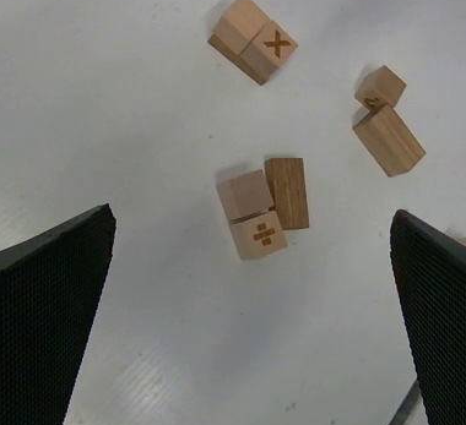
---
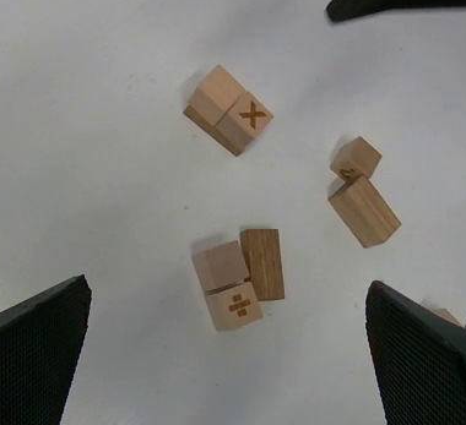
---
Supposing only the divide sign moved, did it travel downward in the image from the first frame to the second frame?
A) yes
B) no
A
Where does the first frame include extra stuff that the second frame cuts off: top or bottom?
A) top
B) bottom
B
